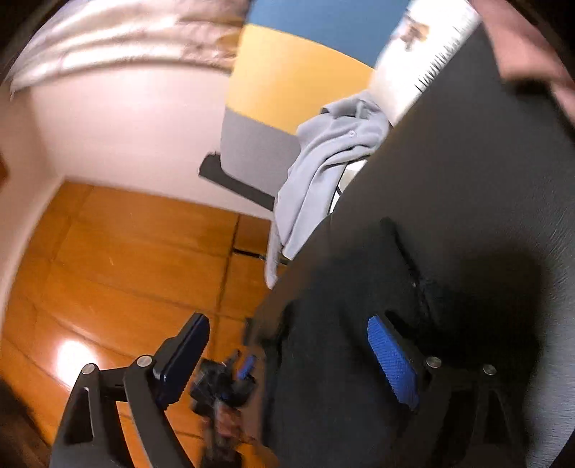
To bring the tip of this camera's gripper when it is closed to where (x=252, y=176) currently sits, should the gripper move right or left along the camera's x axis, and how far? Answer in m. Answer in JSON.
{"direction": "left", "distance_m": 0.165}

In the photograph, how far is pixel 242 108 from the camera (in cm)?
72.6

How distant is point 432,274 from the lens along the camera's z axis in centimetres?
14.0

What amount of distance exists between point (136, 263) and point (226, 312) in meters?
0.68

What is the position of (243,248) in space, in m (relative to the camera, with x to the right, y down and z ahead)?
(-0.289, -0.030, 1.503)

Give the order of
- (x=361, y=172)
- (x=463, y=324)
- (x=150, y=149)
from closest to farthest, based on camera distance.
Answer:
(x=463, y=324)
(x=361, y=172)
(x=150, y=149)

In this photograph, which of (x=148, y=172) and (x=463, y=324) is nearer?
(x=463, y=324)

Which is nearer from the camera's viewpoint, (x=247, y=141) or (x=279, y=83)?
(x=279, y=83)

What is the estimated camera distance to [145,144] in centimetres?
109.5

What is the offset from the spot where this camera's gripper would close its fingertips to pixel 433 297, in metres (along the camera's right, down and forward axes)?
(0.105, -0.005, 0.003)

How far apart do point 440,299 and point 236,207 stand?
1588 mm

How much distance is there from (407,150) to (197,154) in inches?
51.21

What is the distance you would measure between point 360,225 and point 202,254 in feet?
4.28

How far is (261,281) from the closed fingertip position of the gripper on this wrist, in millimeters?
1307

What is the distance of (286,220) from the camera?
0.82m

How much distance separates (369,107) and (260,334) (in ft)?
2.55

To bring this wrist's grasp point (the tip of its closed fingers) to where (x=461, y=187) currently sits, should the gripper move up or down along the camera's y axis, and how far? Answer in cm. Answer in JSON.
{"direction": "up", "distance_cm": 8.5}

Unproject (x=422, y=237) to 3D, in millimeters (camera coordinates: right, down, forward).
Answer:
(113, -13, 158)

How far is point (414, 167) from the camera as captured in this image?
17.7 centimetres

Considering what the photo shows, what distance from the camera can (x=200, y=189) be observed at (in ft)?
4.75

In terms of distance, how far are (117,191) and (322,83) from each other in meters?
1.72

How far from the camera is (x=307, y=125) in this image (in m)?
0.65

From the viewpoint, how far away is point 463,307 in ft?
0.34

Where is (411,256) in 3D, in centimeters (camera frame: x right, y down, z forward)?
(10.6, 0.3, 16.7)

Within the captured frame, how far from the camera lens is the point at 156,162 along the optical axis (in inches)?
48.30

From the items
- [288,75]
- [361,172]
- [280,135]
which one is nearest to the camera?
[361,172]
